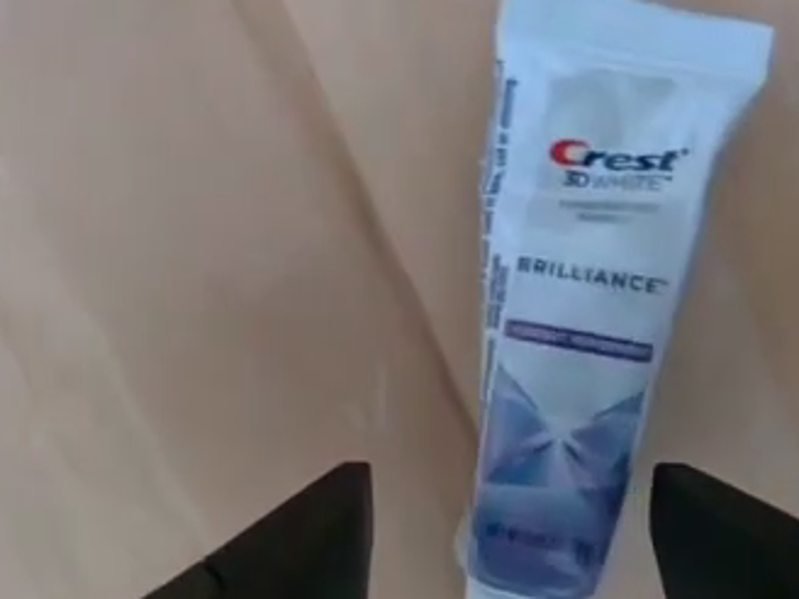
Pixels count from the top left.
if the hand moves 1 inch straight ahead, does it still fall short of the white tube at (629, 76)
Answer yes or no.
No.

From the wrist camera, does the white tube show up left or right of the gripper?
Right.

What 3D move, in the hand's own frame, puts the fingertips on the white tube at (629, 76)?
0.014 m to the right, 0.056 m up and 0.014 m forward.

